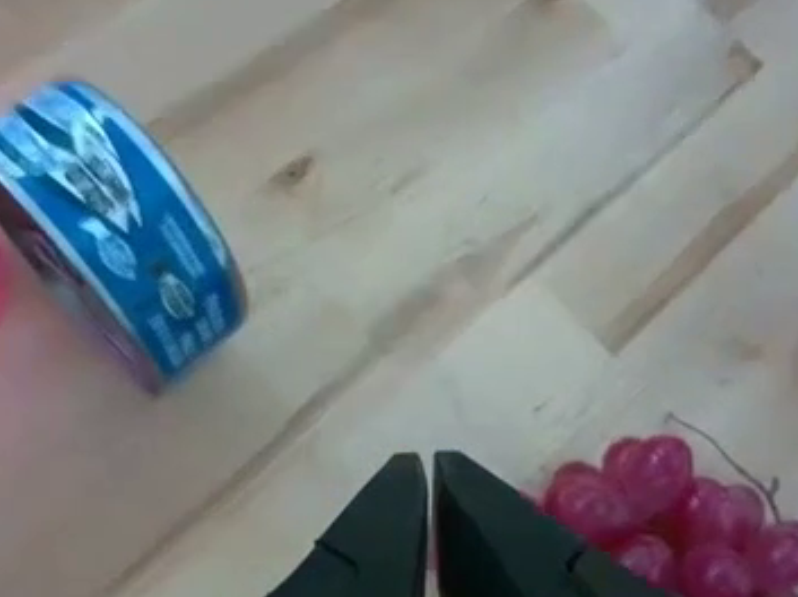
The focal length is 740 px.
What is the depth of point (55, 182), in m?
0.164
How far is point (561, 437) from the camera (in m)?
0.254
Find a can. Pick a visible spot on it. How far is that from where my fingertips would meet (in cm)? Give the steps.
Where the fingertips would meet: pixel (431, 478), depth: about 11.0 cm
Can: pixel (98, 209), depth: about 16.5 cm
Forward = object depth - fingertip depth = 16.5 - 11.0 = 5.5 cm
Right of the fingertips: about -7.0 cm
Down from the fingertips: about -5.1 cm
Straight-line distance = sqrt(forward^2 + right^2 + down^2) = sqrt(5.5^2 + (-7.0)^2 + (-5.1)^2) = 10.3 cm
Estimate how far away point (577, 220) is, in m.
0.281
